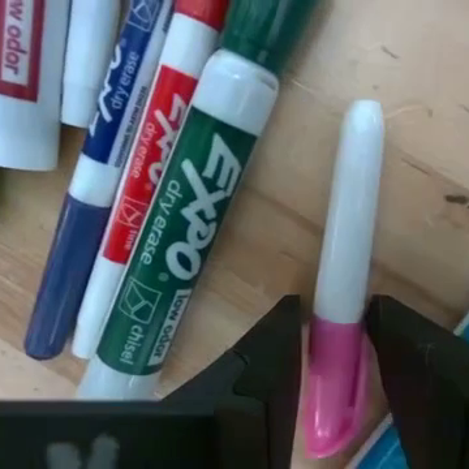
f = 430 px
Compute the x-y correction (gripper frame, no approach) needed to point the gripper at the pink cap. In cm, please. left: 0.1 cm, down: 1.1 cm
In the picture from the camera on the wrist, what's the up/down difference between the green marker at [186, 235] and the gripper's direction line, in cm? up: 2.3 cm
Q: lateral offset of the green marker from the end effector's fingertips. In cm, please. left: 3.5 cm
